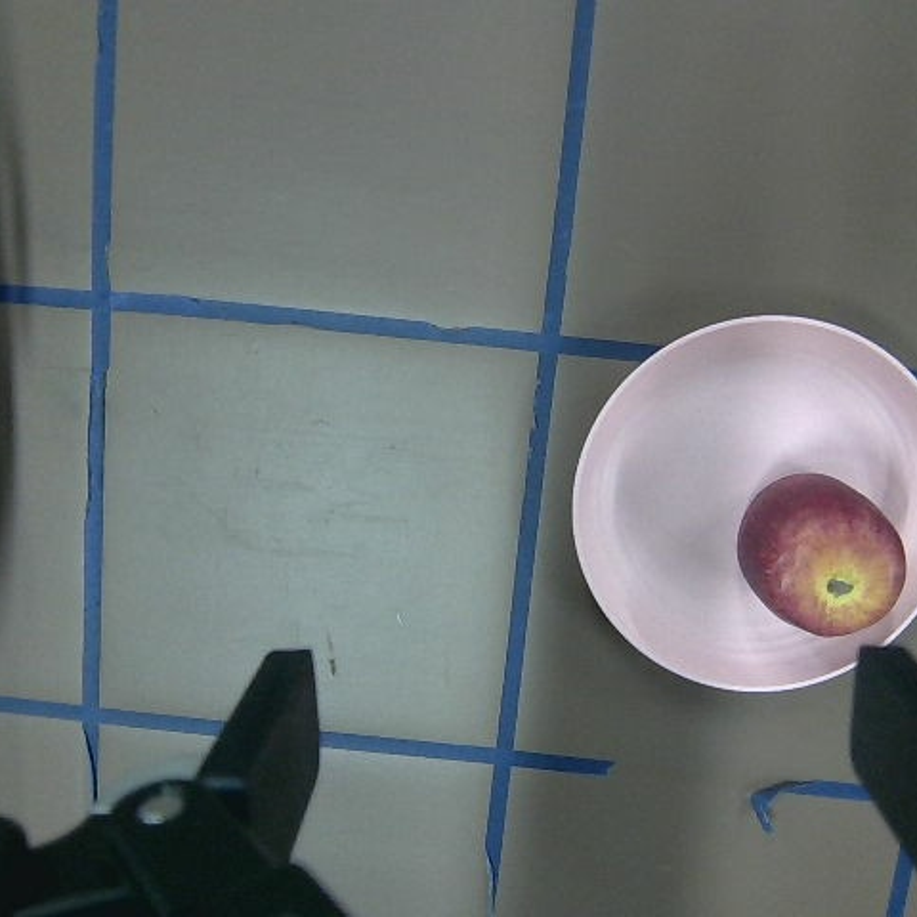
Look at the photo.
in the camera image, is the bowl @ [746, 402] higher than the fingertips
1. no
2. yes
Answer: 2. yes
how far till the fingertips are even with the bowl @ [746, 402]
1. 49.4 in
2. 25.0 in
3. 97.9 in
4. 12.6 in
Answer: 4. 12.6 in
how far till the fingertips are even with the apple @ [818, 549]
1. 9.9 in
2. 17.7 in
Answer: 1. 9.9 in
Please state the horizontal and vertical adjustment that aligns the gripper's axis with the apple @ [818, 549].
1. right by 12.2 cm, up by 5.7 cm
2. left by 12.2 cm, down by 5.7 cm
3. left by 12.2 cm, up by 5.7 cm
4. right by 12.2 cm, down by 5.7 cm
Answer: 4. right by 12.2 cm, down by 5.7 cm
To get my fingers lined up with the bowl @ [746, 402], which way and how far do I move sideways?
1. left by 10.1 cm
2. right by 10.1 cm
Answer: 2. right by 10.1 cm
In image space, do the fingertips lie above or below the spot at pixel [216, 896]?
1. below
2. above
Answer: 2. above
